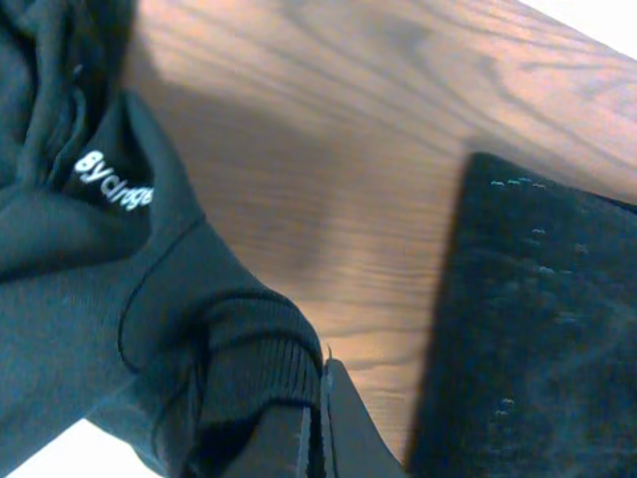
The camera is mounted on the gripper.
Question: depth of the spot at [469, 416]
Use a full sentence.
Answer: Measured from the camera, the spot at [469, 416] is 11.3 in away.

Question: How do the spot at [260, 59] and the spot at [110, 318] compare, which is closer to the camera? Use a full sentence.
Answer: Out of the spot at [260, 59] and the spot at [110, 318], closest to the camera is the spot at [110, 318].

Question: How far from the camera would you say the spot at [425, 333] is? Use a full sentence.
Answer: The camera is separated from the spot at [425, 333] by 13.2 in.

